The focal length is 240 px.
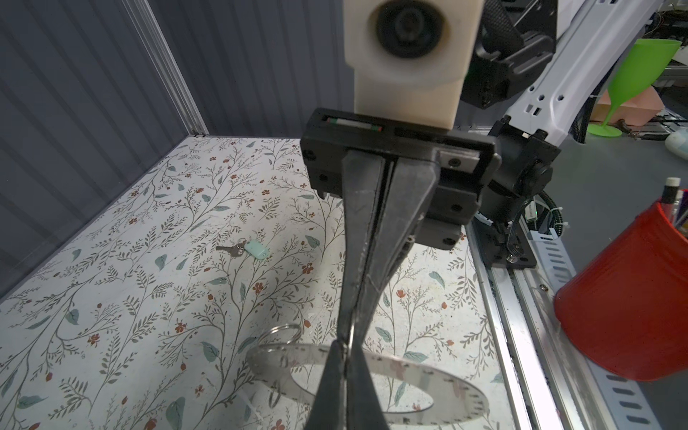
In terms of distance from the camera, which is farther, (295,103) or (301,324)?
(295,103)

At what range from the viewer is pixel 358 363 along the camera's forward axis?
0.260 feet

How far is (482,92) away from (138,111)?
2.456 ft

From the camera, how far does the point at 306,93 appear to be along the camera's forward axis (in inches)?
25.16

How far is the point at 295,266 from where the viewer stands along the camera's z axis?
1.237 ft

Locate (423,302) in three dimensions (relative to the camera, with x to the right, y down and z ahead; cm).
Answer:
(10.6, 11.0, 32.6)

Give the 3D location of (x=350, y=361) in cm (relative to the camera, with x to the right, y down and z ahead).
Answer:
(0.2, 4.5, 8.0)

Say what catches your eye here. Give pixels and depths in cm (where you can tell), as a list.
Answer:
- mint-tagged key [257,251]: 39.8 cm
- floral mat [130,297]: 35.8 cm
- keyring [447,379]

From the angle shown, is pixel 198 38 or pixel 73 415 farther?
pixel 198 38

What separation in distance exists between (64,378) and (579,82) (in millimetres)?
671

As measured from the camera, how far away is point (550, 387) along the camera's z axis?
0.260 m

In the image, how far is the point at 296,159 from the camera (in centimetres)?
58.1

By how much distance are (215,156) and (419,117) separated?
0.617m

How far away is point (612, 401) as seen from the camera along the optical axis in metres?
0.243

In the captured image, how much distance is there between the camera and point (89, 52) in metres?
0.486

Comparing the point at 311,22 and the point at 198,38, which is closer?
the point at 311,22

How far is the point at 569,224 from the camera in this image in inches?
15.68

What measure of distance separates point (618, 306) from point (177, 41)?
0.923 m
